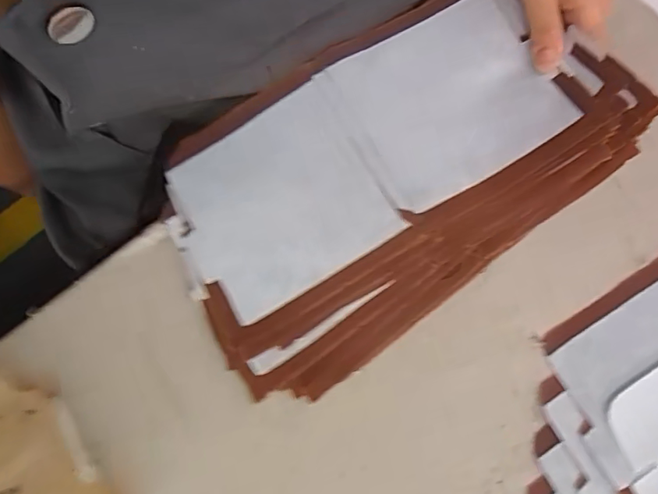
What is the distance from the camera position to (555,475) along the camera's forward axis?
0.885 ft

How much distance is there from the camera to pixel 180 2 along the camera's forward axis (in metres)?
0.191

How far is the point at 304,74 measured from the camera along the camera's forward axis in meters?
0.311

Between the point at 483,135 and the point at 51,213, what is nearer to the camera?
the point at 483,135

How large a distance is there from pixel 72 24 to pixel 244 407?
0.668ft

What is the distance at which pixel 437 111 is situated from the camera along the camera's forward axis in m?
0.298

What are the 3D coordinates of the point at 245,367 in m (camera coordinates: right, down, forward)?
(-0.043, 0.063, 0.293)

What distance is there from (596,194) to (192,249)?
0.814 ft

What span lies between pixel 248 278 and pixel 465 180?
13.4 cm

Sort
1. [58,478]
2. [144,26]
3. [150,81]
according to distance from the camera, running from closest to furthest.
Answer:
[144,26]
[150,81]
[58,478]

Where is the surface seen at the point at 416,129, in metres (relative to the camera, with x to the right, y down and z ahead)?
(0.053, -0.069, 0.295)

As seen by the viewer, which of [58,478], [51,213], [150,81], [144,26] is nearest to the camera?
[144,26]

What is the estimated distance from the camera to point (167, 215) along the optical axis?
1.038 ft

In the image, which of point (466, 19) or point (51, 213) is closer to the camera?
point (466, 19)

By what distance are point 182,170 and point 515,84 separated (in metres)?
0.206

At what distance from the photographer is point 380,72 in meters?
0.301

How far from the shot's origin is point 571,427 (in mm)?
272

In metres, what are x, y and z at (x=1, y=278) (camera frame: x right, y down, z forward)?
(-0.636, 0.055, 1.133)

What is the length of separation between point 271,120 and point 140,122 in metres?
0.127

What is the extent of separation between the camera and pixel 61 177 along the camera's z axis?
1.418ft

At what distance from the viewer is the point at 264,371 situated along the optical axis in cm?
28.9

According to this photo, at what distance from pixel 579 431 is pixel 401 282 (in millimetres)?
125

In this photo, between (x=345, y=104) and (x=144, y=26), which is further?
(x=345, y=104)
